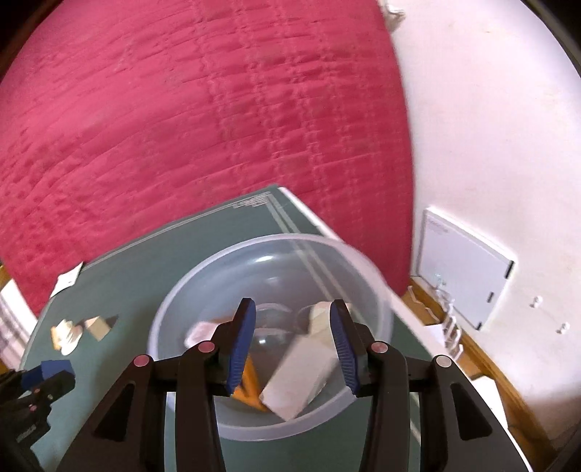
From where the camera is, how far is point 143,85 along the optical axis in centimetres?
34.7

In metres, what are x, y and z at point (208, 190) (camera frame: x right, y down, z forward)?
(-0.209, -0.140, 0.531)

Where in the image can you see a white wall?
[490, 145]

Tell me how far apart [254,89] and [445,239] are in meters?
0.777

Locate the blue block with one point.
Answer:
(54, 368)

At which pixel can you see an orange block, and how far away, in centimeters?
(251, 389), 12.9 centimeters

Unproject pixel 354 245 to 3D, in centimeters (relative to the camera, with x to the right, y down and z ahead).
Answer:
(21.5, -0.2, 74.2)

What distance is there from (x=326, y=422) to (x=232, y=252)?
215 mm

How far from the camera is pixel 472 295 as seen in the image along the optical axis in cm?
59.0

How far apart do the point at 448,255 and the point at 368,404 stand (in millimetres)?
765

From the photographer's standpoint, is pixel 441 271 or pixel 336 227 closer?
pixel 336 227

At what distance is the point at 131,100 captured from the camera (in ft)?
1.155

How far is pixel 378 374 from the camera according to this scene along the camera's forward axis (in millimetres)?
64

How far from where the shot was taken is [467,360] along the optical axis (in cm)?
61.7

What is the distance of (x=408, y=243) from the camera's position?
0.848 metres

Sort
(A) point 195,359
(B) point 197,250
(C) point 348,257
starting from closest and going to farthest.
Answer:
(A) point 195,359 → (C) point 348,257 → (B) point 197,250

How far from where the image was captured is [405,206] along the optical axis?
75.4cm

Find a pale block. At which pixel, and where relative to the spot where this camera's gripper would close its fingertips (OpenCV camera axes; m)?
(301, 378), offset (0.005, 0.054, 0.005)

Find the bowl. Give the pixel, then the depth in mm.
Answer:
(181, 301), 226 mm

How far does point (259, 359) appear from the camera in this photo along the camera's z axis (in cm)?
17.7

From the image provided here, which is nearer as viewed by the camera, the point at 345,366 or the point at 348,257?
the point at 345,366

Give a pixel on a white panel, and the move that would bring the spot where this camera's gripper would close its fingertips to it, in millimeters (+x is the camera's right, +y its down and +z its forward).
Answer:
(464, 275), offset (613, 69, 487)

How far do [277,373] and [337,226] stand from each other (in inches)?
22.91
